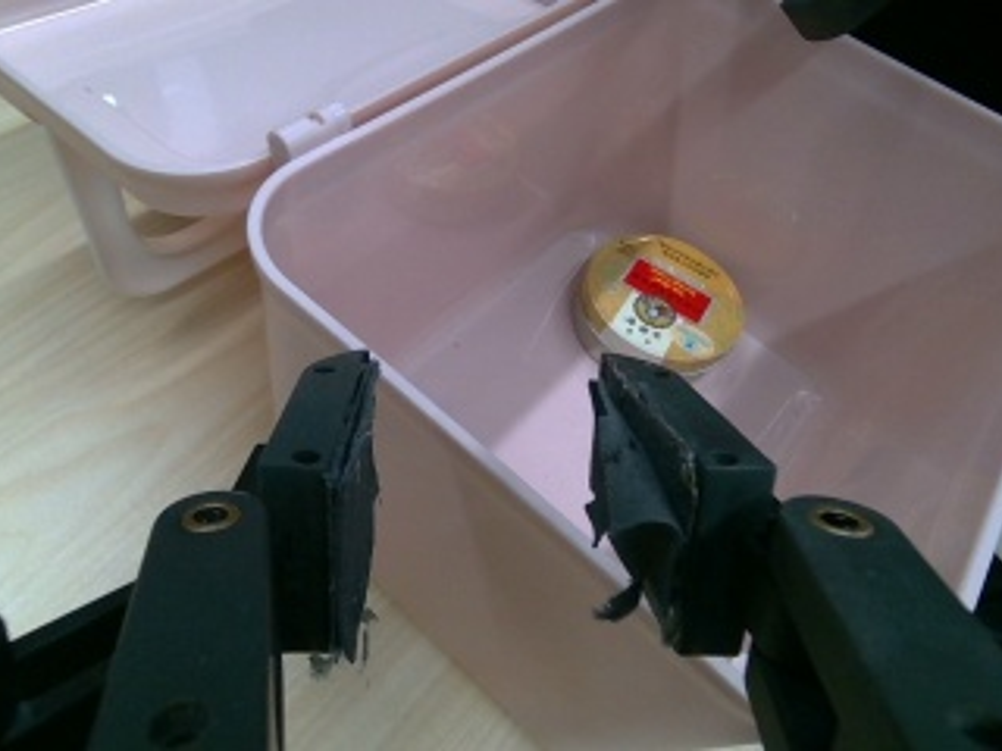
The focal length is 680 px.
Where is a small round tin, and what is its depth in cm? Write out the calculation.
Pixel: (655, 295)
Edge pixels: (576, 284), (742, 319)
Size in pixels = √((742 − 576)² + (319 − 284)²) = 170 px
Real size ≈ 7.2 cm
Depth = focal length × real size / size in pixels = 680 × 7.2 / 170 = 28.8 cm
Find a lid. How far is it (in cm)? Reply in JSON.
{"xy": [173, 76], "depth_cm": 22.4}
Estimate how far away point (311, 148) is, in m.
0.159
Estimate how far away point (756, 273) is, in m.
0.297
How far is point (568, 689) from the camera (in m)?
0.161
